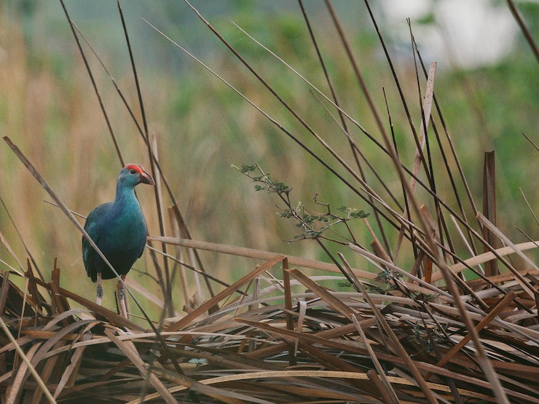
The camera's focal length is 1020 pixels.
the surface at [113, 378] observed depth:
2.0 m
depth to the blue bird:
2.8 m
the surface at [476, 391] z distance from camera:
1.9 m
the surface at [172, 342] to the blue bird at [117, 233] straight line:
0.8 m
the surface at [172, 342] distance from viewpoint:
2.0 m
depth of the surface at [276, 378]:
2.0 m
